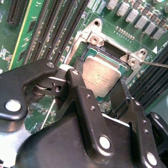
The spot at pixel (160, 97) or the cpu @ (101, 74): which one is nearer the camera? the cpu @ (101, 74)
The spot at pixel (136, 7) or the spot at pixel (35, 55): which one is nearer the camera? the spot at pixel (136, 7)
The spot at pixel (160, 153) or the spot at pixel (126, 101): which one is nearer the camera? the spot at pixel (160, 153)
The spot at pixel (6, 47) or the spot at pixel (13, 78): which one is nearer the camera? the spot at pixel (13, 78)
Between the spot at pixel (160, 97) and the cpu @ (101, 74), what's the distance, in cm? 8.6 centimeters
